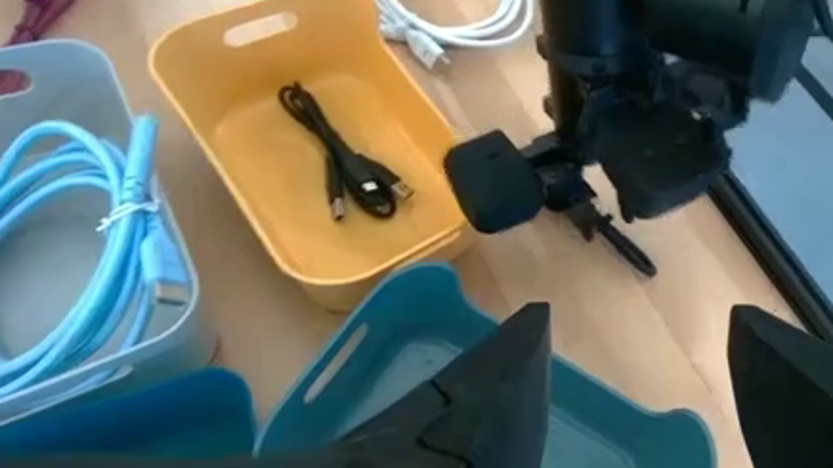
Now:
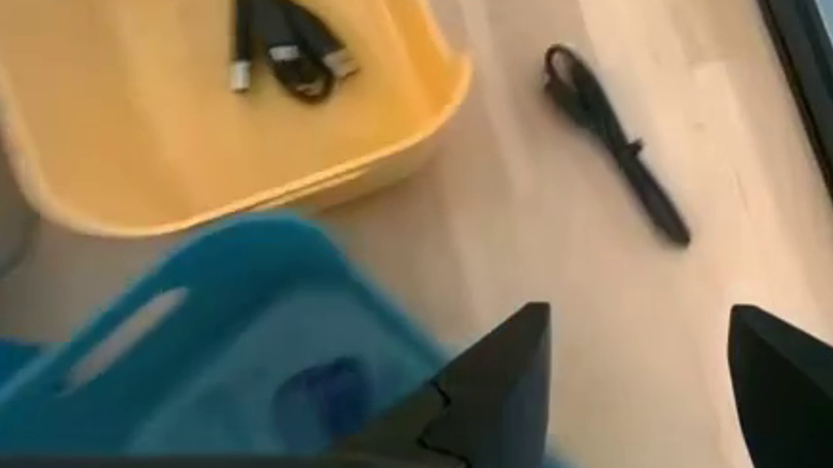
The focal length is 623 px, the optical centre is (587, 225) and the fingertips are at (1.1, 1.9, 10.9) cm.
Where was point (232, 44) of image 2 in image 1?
[327, 191]
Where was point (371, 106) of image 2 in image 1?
[424, 213]
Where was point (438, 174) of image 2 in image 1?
[480, 251]
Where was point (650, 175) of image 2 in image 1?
[622, 235]
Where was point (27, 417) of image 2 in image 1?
[290, 421]
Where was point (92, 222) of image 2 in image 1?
[307, 278]
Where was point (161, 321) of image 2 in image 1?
[353, 350]
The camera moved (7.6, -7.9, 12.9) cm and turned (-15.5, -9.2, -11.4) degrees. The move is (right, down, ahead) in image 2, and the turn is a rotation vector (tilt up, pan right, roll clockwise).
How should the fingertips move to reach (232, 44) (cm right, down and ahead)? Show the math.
In image 1: (327, 191)
Lens distortion: small
Without the rotation = (327, 191) rotated by (15.5, 9.2, 11.4) degrees = (454, -20)
Parallax in x = 454 - 232 = 222 px
Pixels from centre = 454 - 587 = -133 px
Depth = (focal length · move right - pixels from centre · move ahead) / parallax = (623 · 7.6 - (-133) · 12.9) / 222 = (4734.8 - (-1715.7)) / 222 = 6450.5 / 222 = 29.1 cm
Right of the camera ≈ -16.8 cm
Down from the camera ≈ -8.5 cm
Offset = (right, down, depth) - fingertips = (-16.8, -8.5, 29.1) - (1.1, 1.9, 10.9) = (-17.9, -10.4, 18.2) cm
Between the fingers? no
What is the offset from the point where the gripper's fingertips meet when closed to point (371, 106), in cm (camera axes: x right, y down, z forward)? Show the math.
In image 1: (424, 213)
Lens distortion: small
Without the rotation = (424, 213) rotated by (15.5, 9.2, 11.4) degrees = (545, 19)
Parallax in x = 545 - 371 = 174 px
Pixels from centre = 545 - 587 = -42 px
Depth = (focal length · move right - pixels from centre · move ahead) / parallax = (623 · 7.6 - (-42) · 12.9) / 174 = (4734.8 - (-541.8)) / 174 = 5276.6 / 174 = 30.3 cm
Right of the camera = (x - centre x) · depth / focal length = (371 - 587) · 30.3 / 623 = -10.5 cm
Down from the camera = (y - centre y) · depth / focal length = (106 - 225) · 30.3 / 623 = -5.8 cm
Offset = (right, down, depth) - fingertips = (-10.5, -5.8, 30.3) - (1.1, 1.9, 10.9) = (-11.6, -7.7, 19.4) cm
Between the fingers? no
